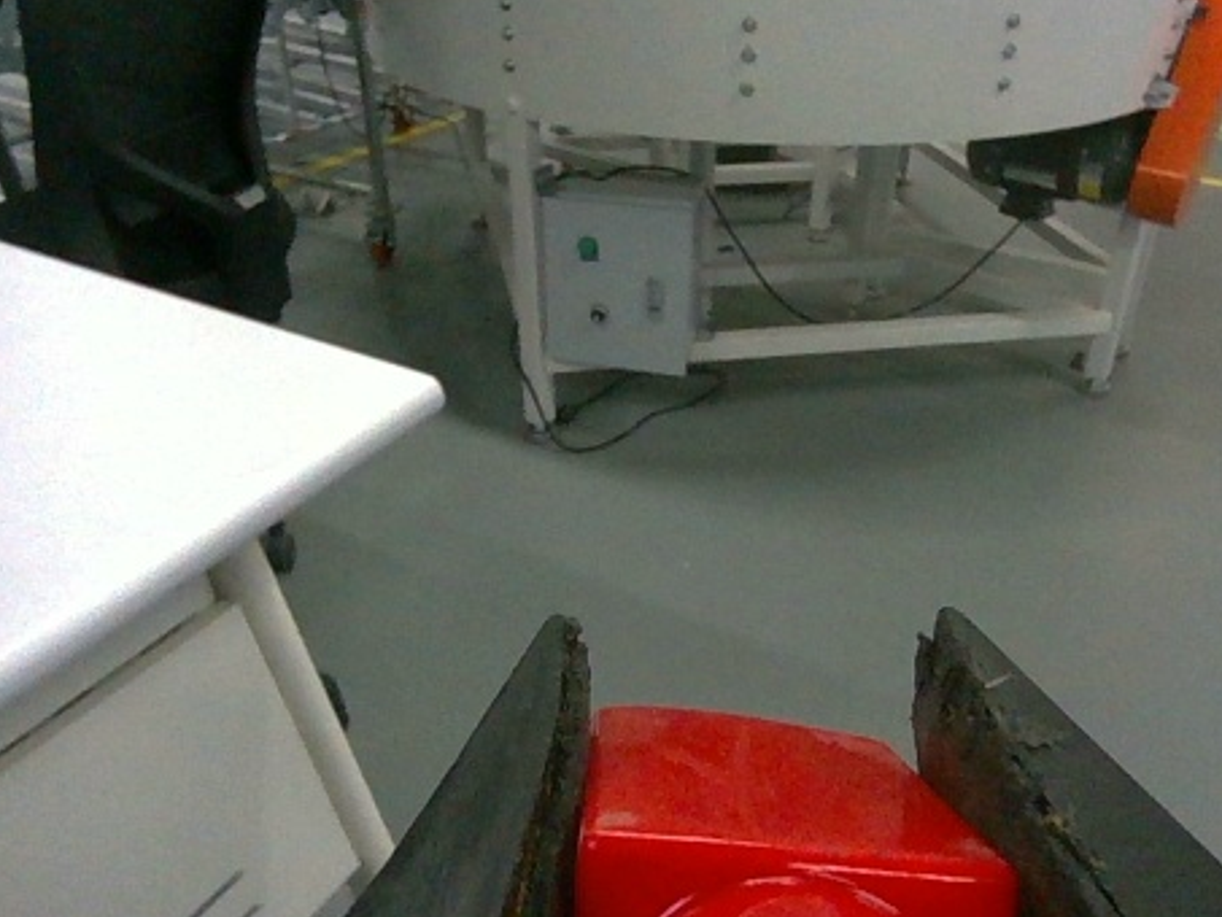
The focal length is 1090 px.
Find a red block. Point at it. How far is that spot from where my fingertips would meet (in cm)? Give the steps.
Where the fingertips would meet: at (742, 680), depth ~ 10.1 cm
Red block: at (778, 885), depth ~ 7.4 cm
Ahead = object depth - fingertip depth = 7.4 - 10.1 = -2.7 cm
Right of the fingertips ~ 0.0 cm
Down from the fingertips ~ 0.8 cm
Distance = sqrt(ahead**2 + right**2 + down**2) = sqrt((-2.7)**2 + 0.0**2 + 0.8**2) = 2.8 cm
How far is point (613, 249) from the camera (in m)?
1.822
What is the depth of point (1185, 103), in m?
1.799
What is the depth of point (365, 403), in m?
0.660
